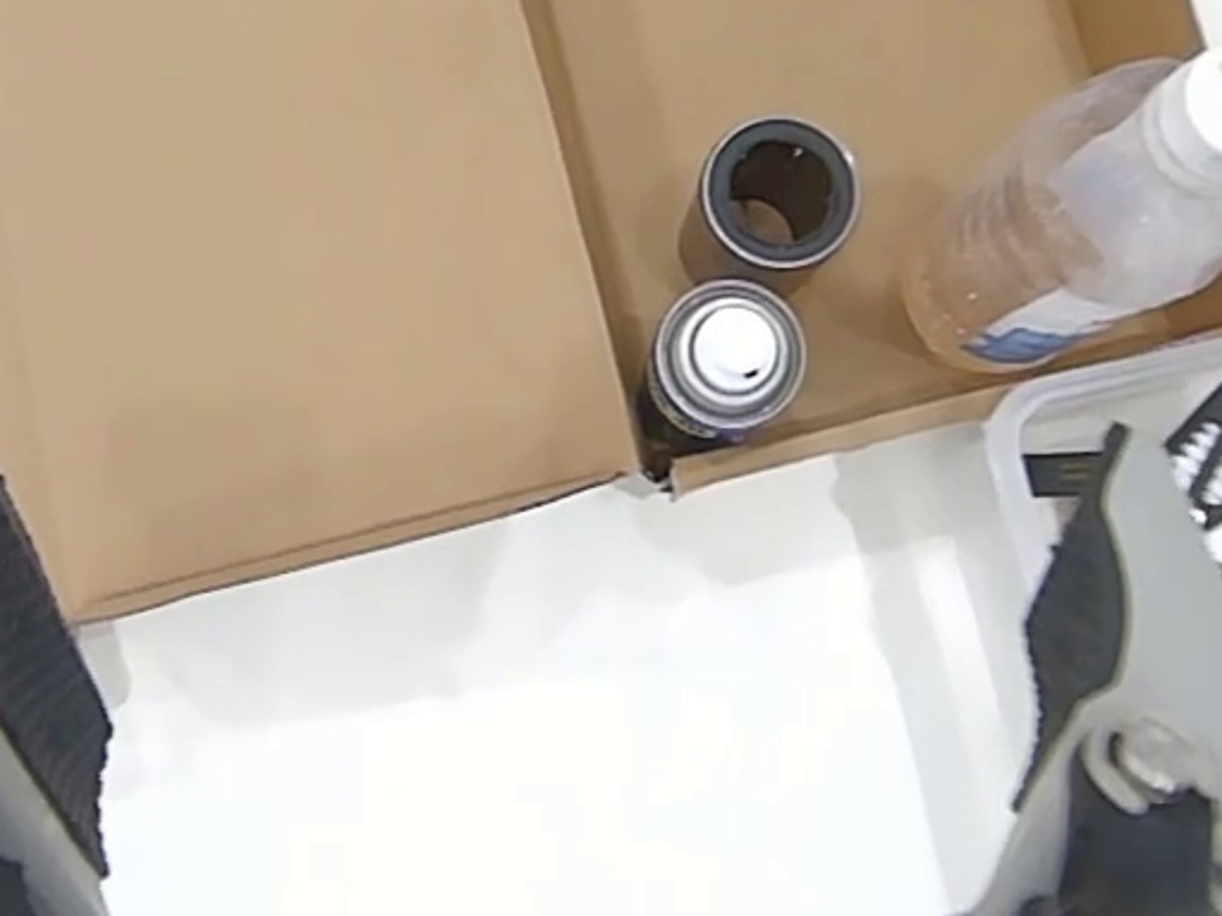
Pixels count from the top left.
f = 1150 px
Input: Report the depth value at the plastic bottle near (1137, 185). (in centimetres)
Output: The distance between the lens and the plastic bottle near (1137, 185) is 27.8 cm.
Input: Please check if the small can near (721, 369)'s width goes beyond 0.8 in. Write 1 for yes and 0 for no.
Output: 1
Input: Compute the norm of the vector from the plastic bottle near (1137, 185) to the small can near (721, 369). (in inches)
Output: distance from the plastic bottle near (1137, 185) to the small can near (721, 369) is roughly 4.6 in
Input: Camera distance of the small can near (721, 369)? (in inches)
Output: The range from the camera to the small can near (721, 369) is 12.9 in.
